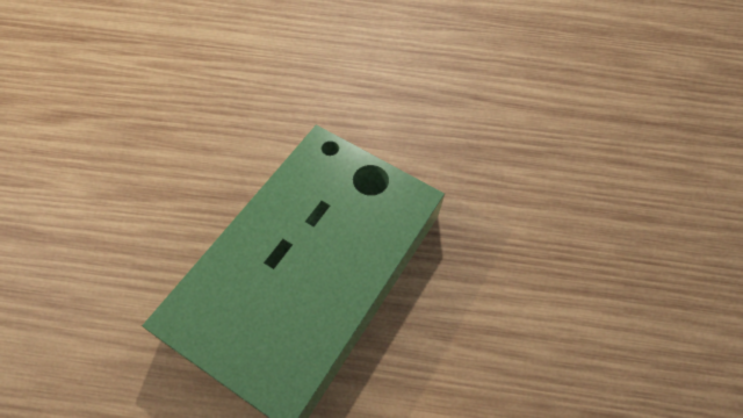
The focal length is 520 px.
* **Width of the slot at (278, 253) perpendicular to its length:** 0.4 inches
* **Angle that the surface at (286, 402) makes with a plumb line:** 90°
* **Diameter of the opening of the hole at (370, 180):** 1.2 inches
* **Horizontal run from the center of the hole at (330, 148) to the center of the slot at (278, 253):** 4.1 inches
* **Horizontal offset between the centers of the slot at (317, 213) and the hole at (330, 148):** 2.5 inches
